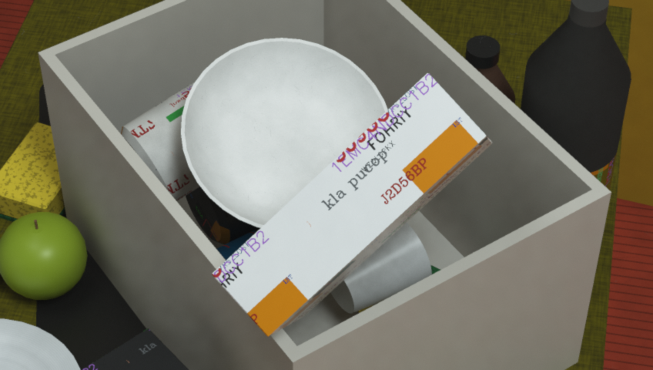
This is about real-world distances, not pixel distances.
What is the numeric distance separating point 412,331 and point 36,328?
0.383 m

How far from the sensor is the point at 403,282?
136.1 centimetres

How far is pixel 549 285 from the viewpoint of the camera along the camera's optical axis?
1.268 meters

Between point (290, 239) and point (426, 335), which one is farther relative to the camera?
point (426, 335)

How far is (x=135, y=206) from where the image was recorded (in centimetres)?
128.4

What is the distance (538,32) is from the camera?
1.698 meters

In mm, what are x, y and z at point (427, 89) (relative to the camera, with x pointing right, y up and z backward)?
(70, 66, -1075)

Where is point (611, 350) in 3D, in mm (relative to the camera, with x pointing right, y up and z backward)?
(451, -262, -2472)

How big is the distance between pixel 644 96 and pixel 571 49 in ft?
4.242

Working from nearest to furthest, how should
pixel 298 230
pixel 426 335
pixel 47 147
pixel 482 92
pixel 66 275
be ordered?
1. pixel 298 230
2. pixel 426 335
3. pixel 482 92
4. pixel 66 275
5. pixel 47 147

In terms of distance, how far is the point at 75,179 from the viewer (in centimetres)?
141.1

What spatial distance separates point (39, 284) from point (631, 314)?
1.362 meters

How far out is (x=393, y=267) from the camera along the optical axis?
1.352 meters

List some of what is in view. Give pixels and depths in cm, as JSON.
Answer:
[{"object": "box", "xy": [352, 206], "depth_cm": 108.2}, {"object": "bowl", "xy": [272, 122], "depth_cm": 134.0}]

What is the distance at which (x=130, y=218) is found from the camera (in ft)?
4.303

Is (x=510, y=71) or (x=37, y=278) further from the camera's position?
(x=510, y=71)

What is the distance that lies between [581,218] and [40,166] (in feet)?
1.811

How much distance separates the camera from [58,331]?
4.629 ft
